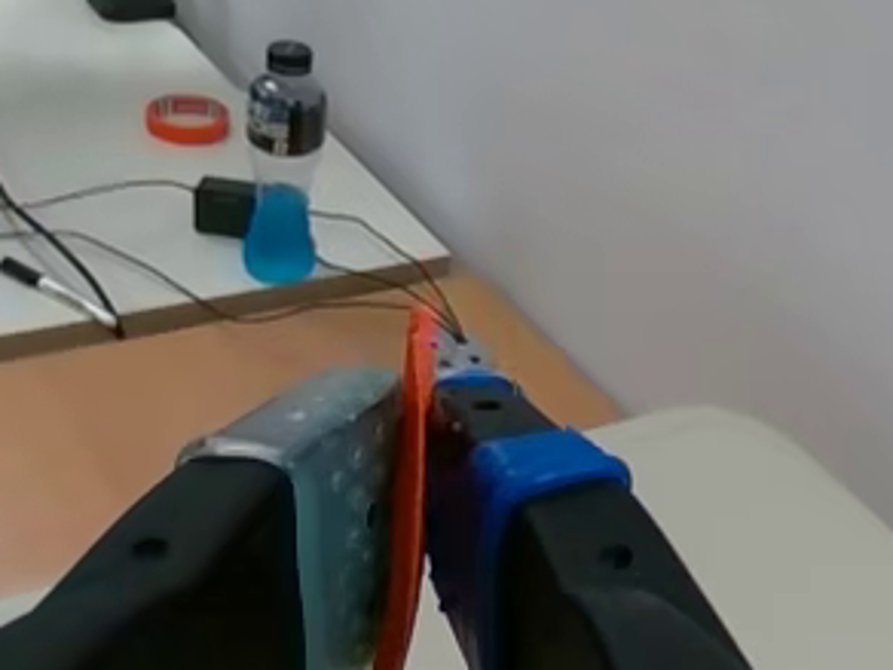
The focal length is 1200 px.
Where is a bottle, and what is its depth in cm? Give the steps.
Pixel: (282, 105)
Endpoints: (284, 283), (288, 41)
Apparent size = sqrt((288 - 284)^2 + (283 - 41)^2) = 242 px
True size ≈ 22.3 cm
Distance from the camera = focal length * true size / apparent size = 1200 * 22.3 / 242 = 110.6 cm
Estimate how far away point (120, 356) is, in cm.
100.9
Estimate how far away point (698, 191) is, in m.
0.906
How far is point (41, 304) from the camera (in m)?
1.026
